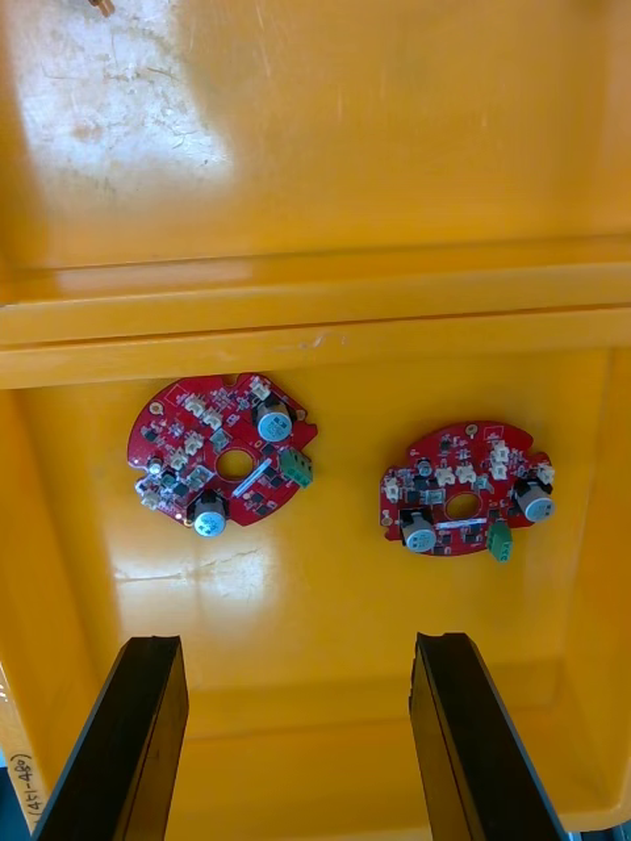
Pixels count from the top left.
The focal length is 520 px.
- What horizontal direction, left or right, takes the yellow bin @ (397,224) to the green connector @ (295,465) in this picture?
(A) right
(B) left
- B
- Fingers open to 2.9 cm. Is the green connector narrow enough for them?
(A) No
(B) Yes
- B
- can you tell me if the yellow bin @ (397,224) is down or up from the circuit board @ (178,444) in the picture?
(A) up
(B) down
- A
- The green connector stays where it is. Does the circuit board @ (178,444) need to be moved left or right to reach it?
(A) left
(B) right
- B
